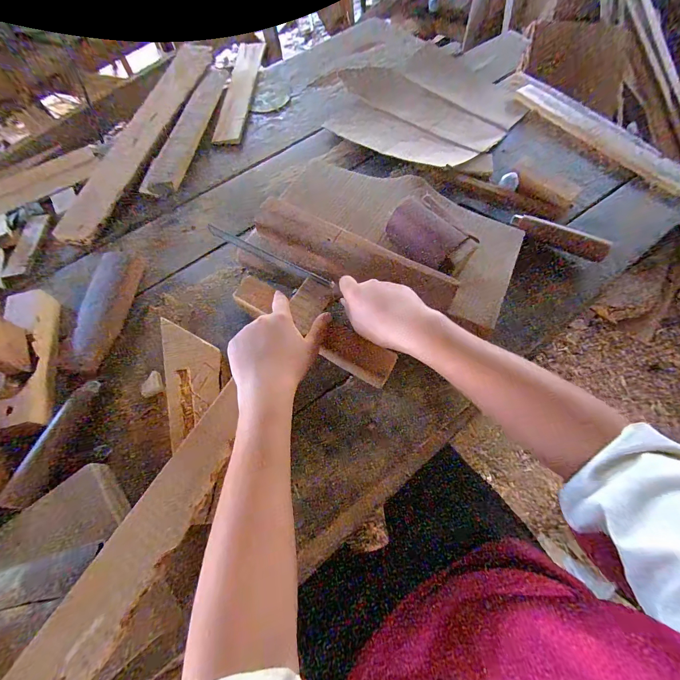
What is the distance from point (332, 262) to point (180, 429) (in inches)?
10.62

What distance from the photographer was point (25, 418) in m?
0.36

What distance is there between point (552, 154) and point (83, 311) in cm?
78.6

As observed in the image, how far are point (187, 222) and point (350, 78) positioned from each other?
47.7 cm

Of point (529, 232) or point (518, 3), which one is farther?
point (518, 3)

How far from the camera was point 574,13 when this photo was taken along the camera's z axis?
1123 millimetres

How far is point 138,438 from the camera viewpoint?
38.2 cm

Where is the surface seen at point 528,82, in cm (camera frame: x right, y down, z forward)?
(39.2, -53.5, 66.3)

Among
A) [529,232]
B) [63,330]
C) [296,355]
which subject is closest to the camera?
[296,355]

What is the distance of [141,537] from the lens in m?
0.26

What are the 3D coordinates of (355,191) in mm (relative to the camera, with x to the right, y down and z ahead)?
(24, -231, 496)

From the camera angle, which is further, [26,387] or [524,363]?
[26,387]

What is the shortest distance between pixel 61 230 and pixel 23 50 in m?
0.76

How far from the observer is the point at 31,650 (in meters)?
0.23

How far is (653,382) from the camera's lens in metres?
1.02

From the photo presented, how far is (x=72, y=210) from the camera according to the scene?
524 millimetres

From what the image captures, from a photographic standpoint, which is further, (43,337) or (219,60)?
(219,60)

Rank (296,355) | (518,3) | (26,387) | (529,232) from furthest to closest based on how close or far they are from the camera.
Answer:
(518,3)
(529,232)
(26,387)
(296,355)

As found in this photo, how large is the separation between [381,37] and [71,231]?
2.488 feet

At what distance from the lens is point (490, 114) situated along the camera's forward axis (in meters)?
0.64

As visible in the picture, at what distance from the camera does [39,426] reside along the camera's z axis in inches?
13.93

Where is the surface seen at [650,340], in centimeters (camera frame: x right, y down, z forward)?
(100.8, 0.1, 103.6)

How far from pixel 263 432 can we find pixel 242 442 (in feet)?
0.06
